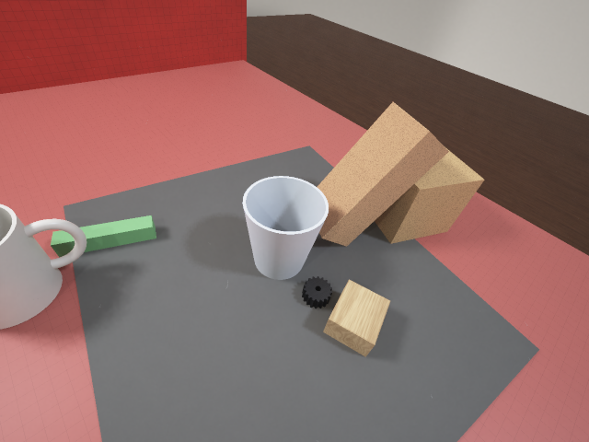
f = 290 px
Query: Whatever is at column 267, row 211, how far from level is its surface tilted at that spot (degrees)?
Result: 82°.
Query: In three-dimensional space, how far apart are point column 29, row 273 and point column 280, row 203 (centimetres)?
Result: 24 centimetres.
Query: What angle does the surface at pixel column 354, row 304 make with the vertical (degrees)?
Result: 90°.
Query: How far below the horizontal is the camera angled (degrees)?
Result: 45°.
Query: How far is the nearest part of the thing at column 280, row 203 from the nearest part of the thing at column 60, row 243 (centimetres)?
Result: 12 centimetres.
